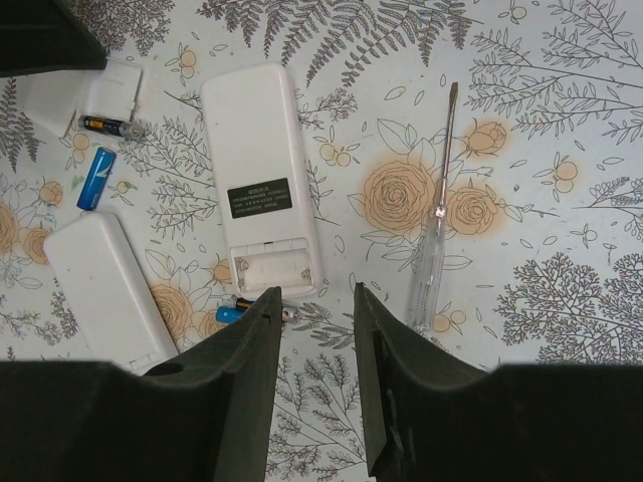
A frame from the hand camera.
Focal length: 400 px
Operator: Along the direction of approach, how far does the screwdriver seen at (434, 241) lie ahead of the tips?
Robot: 65 millimeters.
Operator: Along the direction of approach, how far does the dark battery seen at (105, 127) lie ahead of the tips?
Robot: 132 millimeters.
Operator: how far sideways is the dark battery seen at (105, 127) from the tool tip
Robot: 134 millimeters to the left.
Operator: Which side of the fingers is the screwdriver seen at (434, 241) on, and how far over?
Robot: 65 millimeters to the right.
